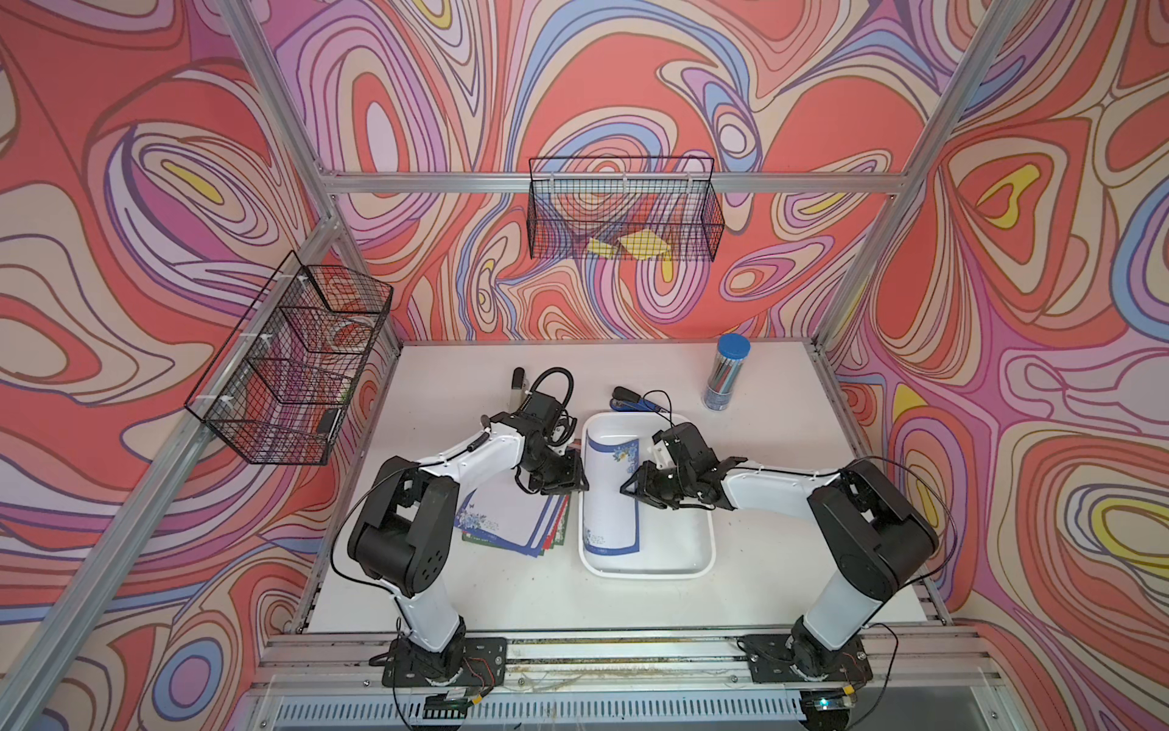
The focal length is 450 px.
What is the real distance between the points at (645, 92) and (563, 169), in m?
0.208
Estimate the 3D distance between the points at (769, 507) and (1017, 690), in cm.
54.6
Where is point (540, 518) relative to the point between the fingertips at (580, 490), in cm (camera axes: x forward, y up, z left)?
1.5, -6.1, 8.2
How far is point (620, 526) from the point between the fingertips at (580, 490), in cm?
10.3
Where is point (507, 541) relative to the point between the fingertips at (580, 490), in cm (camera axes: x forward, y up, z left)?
-1.7, -9.5, 14.3
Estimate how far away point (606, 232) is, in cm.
102.6
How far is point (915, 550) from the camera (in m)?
0.481
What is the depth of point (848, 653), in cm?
74.8
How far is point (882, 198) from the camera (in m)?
0.950
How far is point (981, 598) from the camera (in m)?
0.764
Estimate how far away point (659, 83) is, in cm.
81.1
